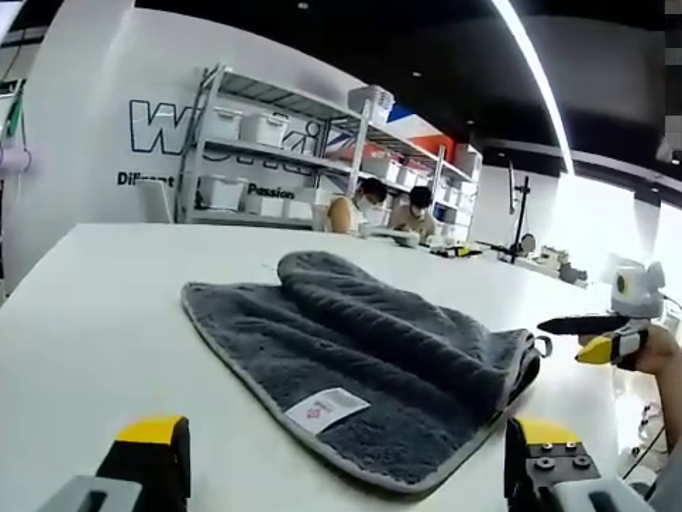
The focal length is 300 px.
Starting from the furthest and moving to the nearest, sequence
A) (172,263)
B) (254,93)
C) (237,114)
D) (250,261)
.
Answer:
(254,93)
(237,114)
(250,261)
(172,263)

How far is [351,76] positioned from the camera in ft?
10.428

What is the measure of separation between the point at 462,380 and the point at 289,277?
243 mm

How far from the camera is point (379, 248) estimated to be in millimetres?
1161

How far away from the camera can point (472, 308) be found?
0.522 metres

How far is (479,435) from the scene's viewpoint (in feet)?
0.531

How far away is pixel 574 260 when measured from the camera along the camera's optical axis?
15.102ft

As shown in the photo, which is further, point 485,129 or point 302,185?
point 485,129

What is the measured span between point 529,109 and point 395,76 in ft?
6.510

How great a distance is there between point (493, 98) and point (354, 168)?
243.6 centimetres

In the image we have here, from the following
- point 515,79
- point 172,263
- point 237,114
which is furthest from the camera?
point 515,79

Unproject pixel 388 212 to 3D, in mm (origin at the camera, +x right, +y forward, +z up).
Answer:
(534, 3368, 505)

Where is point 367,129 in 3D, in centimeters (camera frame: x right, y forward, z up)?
(26.0, 299.4, 136.7)

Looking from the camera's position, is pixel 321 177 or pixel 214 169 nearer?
pixel 214 169

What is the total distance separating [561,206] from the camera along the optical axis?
488.5 cm

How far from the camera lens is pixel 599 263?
4200 millimetres

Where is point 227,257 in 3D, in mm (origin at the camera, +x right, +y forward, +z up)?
(-236, 589, 1)

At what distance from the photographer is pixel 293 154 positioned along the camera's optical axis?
2.241 m

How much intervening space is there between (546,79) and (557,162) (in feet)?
12.128

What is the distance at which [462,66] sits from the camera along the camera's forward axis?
108.54 inches

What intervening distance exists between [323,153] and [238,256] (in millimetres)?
2804

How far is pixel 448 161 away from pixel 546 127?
1.948 m

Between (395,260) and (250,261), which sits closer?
(250,261)
